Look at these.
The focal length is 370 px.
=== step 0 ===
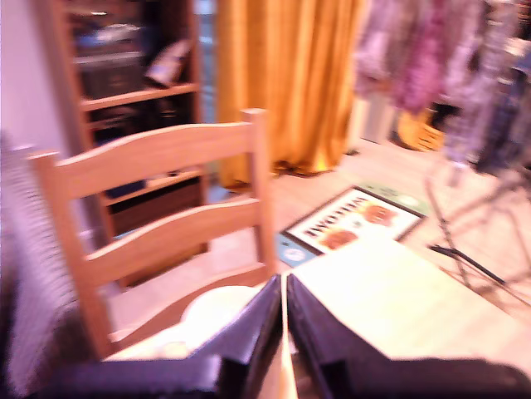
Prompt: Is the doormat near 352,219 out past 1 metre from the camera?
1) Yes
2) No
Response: 1

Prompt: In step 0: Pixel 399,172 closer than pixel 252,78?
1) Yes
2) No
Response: 2

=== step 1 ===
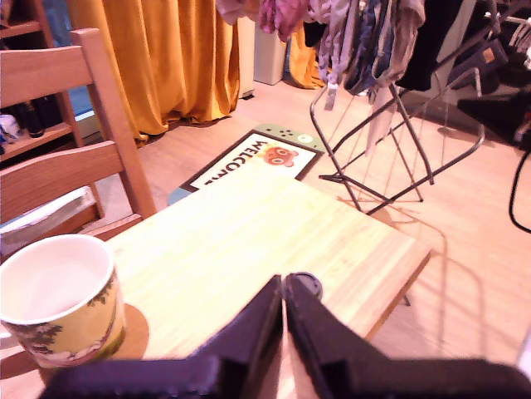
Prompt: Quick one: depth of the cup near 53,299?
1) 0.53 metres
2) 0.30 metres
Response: 2

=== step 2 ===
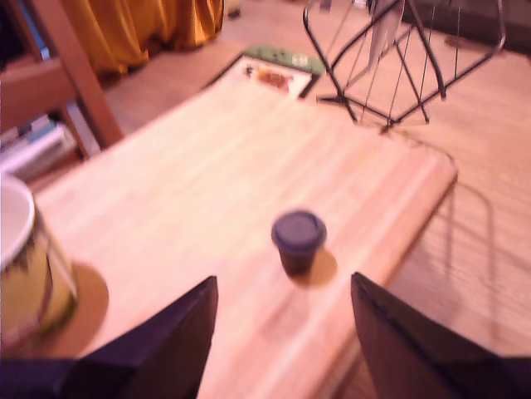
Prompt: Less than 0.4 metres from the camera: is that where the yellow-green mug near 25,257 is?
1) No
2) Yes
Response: 2

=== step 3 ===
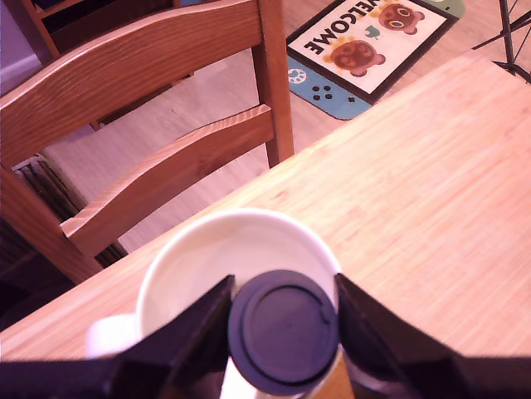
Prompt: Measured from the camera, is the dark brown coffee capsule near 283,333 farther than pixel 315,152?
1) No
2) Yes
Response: 1

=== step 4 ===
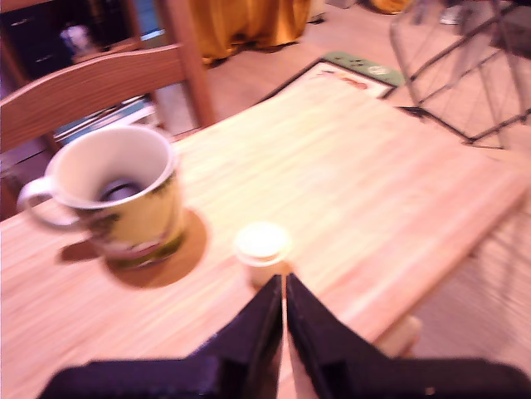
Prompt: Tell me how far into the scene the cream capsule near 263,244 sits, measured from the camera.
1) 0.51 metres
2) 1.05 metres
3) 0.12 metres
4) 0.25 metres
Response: 4

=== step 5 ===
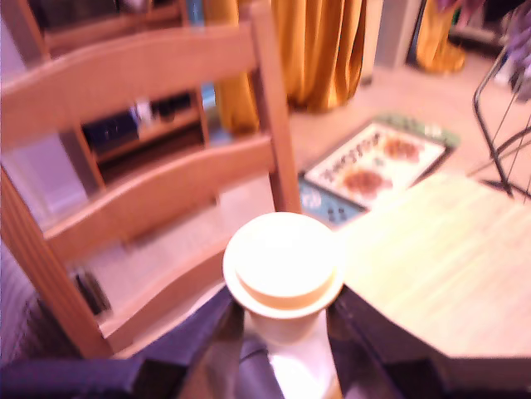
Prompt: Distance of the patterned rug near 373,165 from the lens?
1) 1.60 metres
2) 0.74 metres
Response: 1

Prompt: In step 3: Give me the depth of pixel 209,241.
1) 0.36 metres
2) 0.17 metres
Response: 2

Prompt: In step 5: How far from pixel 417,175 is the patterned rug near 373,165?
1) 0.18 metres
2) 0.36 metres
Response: 1

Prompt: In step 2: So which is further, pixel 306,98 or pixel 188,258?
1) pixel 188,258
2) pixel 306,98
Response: 2

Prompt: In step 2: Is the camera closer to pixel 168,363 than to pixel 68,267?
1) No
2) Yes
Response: 2

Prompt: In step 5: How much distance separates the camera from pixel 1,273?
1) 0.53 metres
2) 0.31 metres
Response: 1

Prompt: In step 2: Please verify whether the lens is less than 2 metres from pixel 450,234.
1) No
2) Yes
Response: 2

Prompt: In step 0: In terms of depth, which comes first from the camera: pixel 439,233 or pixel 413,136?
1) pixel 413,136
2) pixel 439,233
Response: 2

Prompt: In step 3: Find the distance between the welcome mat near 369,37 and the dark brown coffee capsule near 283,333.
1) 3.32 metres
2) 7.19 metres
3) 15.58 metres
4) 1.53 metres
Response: 4

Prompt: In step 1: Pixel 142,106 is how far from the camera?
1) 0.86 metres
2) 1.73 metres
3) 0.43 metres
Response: 2

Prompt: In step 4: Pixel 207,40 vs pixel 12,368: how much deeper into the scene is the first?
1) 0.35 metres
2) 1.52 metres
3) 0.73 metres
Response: 2

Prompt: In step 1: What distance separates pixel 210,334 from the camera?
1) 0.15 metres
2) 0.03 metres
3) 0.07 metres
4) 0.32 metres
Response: 4

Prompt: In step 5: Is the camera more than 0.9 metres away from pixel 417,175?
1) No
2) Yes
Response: 2

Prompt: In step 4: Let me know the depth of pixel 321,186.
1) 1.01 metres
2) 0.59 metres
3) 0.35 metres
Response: 3

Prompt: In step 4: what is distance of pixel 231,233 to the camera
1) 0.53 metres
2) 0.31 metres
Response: 2

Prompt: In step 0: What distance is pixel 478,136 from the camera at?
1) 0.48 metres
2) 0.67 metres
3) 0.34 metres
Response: 2

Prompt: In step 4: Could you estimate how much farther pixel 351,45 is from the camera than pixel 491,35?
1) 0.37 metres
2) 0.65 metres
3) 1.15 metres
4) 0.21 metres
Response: 3

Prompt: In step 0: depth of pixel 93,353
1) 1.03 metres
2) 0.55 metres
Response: 2

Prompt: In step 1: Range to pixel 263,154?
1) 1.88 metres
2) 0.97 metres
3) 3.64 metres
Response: 1

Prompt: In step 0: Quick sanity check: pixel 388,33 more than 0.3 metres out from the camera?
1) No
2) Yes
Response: 2

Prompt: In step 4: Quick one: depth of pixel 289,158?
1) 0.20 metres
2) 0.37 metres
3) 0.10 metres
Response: 2

